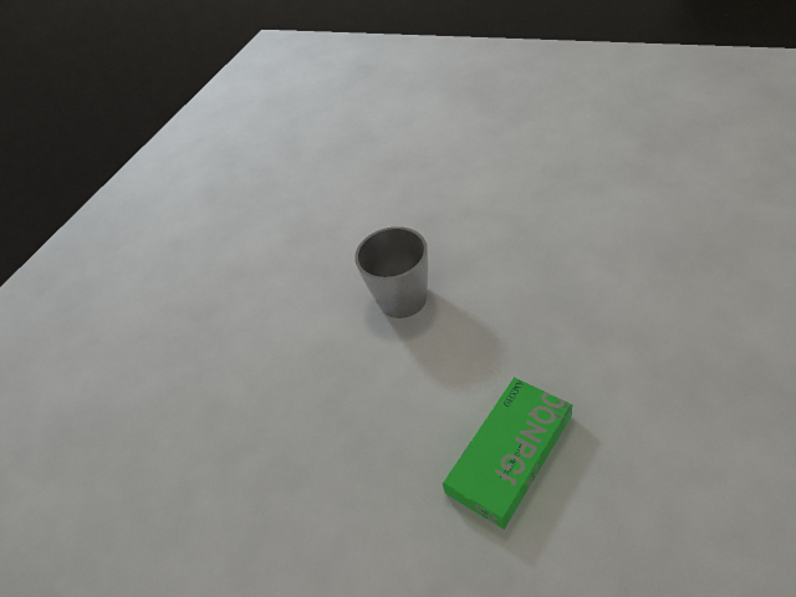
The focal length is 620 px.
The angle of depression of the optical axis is 48 degrees.
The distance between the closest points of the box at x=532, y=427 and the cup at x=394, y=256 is 9cm.
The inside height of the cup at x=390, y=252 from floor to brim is 4cm.
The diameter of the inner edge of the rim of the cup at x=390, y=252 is 4cm.
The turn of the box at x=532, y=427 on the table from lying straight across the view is 54 degrees.
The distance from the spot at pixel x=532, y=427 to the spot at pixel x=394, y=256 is 16cm.
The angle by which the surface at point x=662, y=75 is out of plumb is 90 degrees.
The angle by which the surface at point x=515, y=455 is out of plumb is 90 degrees.
